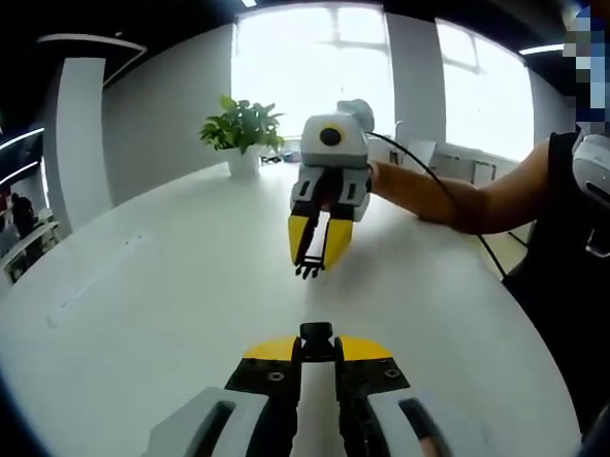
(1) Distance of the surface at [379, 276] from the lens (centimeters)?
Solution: Maybe 22.6 cm.
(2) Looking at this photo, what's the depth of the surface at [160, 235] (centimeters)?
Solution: Approximately 36.8 cm.
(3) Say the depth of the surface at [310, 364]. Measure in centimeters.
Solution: Roughly 13.7 cm from the viewpoint.
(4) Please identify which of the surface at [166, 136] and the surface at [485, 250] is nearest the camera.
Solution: The surface at [485, 250], I think.
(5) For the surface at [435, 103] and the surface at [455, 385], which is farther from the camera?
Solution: It's the surface at [435, 103].
